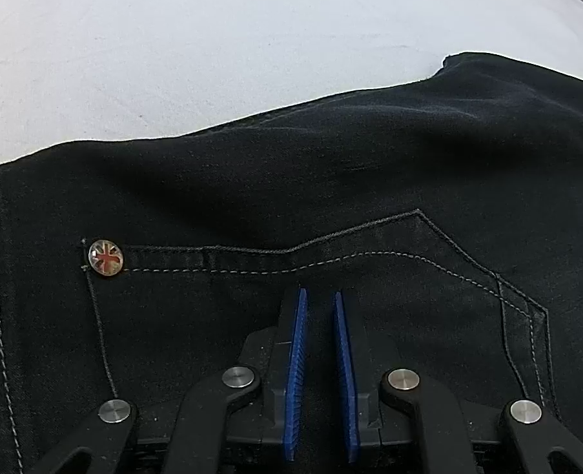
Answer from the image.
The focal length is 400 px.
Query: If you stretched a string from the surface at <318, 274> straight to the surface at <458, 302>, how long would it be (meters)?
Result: My estimate is 0.054m.
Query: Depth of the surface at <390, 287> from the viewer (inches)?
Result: The camera is 5.4in from the surface at <390, 287>.
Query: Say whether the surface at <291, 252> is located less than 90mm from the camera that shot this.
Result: nope
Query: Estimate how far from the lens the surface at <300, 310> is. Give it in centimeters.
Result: Roughly 11.5cm from the viewpoint.
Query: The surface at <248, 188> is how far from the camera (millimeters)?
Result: Maybe 133mm.
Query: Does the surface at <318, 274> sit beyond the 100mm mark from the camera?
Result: yep
